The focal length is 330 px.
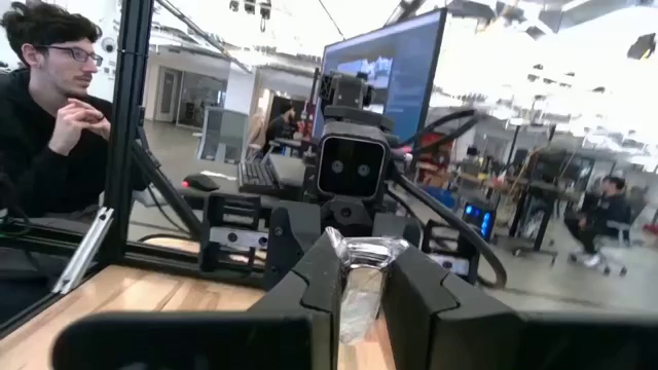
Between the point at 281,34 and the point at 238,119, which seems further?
the point at 281,34

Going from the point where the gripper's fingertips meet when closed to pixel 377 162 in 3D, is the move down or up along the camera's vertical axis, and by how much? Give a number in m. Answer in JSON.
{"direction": "up", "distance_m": 0.035}

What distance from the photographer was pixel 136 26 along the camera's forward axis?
546mm

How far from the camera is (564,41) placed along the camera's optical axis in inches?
165.15

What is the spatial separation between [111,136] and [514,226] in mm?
5082

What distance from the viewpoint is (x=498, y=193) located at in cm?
461.9

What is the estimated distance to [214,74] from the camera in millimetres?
4552

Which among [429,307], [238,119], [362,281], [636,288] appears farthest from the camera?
[636,288]

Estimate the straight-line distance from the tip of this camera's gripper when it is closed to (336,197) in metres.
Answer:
0.13

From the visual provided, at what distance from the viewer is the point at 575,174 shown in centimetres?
444.1

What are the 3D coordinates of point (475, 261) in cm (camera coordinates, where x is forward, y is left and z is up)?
(22.8, -10.0, -5.2)

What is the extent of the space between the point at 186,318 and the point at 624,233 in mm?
5933

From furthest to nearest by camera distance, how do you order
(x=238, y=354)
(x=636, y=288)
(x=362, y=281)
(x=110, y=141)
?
(x=636, y=288)
(x=110, y=141)
(x=362, y=281)
(x=238, y=354)

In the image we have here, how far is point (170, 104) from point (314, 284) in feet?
16.96

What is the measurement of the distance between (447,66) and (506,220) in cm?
228.0

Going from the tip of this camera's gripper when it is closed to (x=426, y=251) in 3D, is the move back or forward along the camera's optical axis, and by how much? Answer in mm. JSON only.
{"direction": "forward", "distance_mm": 125}

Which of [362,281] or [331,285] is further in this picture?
[362,281]

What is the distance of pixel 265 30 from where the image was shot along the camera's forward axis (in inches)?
176.83

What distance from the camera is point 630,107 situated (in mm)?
4207

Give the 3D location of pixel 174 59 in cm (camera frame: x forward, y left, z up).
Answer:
(451.0, 212.4, 173.6)

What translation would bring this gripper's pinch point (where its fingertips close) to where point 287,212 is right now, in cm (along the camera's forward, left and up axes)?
(9.6, 3.7, 0.3)

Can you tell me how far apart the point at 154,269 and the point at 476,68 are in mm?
4718

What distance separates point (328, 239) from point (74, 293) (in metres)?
0.59

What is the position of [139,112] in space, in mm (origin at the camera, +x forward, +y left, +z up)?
(571, 329, 128)

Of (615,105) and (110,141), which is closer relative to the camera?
(110,141)

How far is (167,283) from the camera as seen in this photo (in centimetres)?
59.7

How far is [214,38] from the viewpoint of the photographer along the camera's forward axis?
14.715 ft
